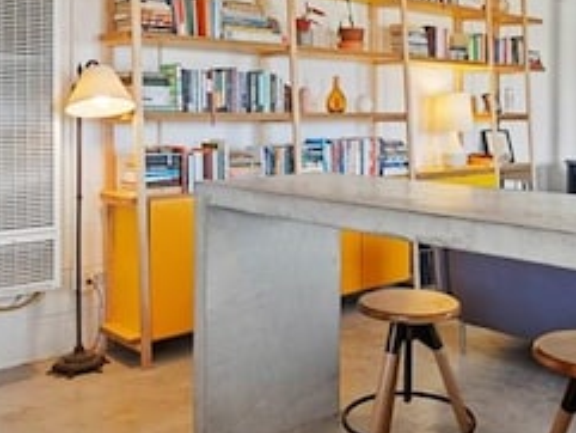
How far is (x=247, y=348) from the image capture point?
267 cm

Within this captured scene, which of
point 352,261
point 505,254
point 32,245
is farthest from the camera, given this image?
point 352,261

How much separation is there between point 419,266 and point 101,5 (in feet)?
8.33

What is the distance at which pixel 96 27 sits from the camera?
12.5ft

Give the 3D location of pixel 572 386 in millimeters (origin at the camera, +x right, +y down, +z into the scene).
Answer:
(688, 400, 1809)

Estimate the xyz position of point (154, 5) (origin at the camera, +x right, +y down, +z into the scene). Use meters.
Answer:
(-0.66, -1.06, 3.68)

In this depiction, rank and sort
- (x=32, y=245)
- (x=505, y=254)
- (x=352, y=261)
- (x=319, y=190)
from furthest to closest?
(x=352, y=261)
(x=32, y=245)
(x=319, y=190)
(x=505, y=254)

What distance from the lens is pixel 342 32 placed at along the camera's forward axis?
4.60m

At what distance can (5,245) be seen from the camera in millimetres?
3458

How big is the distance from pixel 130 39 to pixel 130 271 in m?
1.14

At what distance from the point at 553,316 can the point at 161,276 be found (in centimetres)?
183

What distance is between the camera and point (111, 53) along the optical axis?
12.7 feet

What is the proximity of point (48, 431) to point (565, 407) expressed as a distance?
1971 mm

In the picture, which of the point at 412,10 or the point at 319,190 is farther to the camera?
the point at 412,10

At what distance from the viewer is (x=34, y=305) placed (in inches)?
150

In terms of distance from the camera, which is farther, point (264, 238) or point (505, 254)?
point (264, 238)

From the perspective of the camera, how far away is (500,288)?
128 inches

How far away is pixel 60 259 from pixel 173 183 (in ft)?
2.10

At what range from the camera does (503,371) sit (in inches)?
135

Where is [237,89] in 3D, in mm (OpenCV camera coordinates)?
(-269, -711, 4085)

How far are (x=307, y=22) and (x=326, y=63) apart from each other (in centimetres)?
45

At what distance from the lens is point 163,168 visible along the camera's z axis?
3.83 meters
